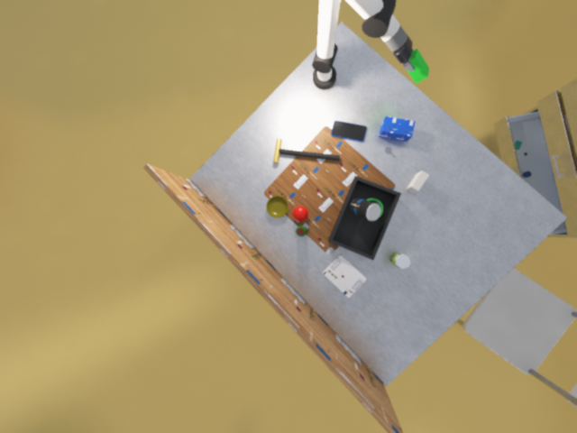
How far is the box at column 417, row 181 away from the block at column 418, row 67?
about 42.2 cm
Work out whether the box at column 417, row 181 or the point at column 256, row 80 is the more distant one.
the point at column 256, row 80
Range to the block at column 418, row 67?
about 97.0 cm
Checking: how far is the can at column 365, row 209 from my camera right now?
about 108.8 cm
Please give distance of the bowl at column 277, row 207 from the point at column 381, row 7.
about 80.3 cm
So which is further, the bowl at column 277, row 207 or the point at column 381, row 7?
the bowl at column 277, row 207
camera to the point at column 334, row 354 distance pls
about 100.7 cm
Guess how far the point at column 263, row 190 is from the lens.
about 129.1 cm
